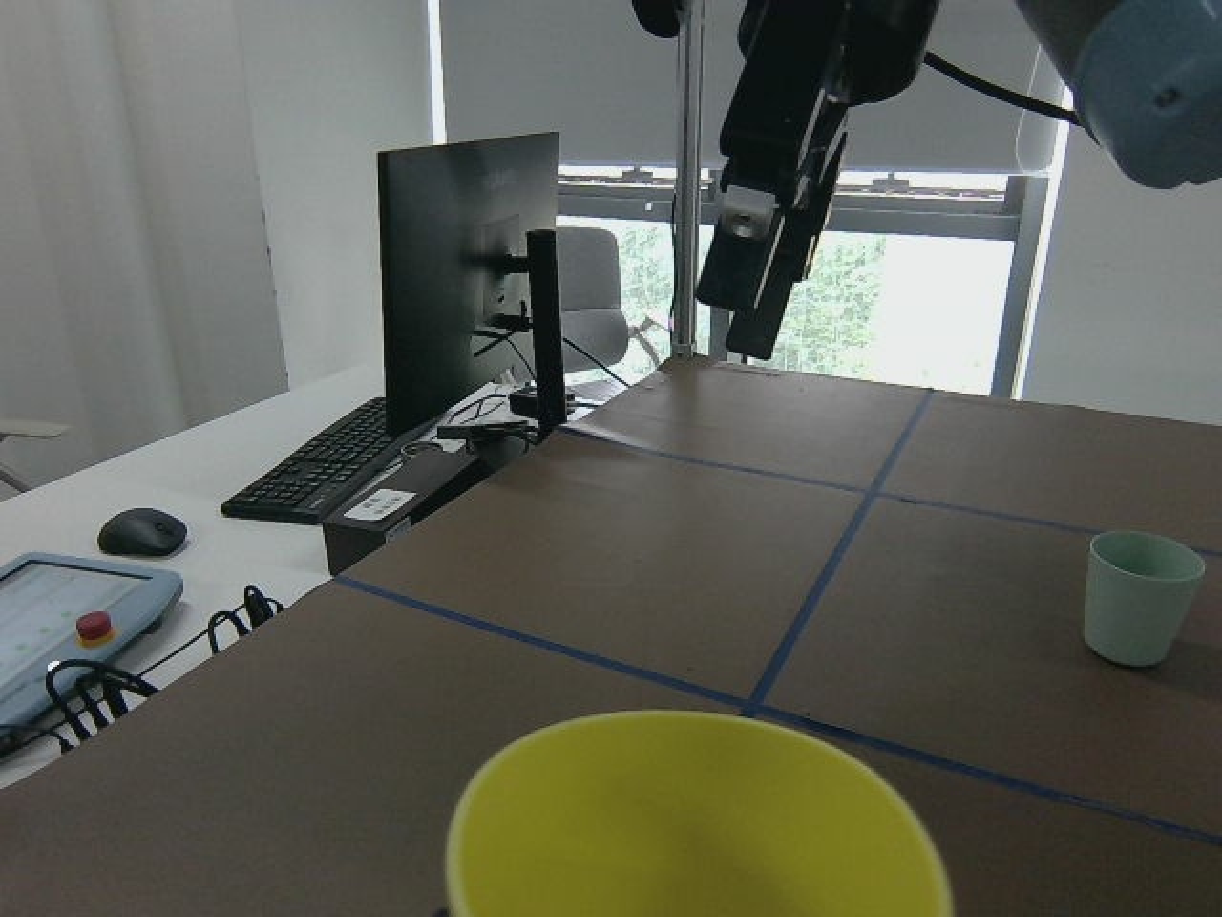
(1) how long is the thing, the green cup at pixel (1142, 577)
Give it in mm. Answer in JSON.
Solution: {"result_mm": 103}
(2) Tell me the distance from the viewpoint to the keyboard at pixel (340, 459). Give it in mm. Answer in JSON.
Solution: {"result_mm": 1187}
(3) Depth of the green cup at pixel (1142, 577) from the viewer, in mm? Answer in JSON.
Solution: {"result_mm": 645}
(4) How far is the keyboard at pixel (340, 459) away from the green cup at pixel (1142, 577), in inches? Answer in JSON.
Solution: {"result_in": 36.6}
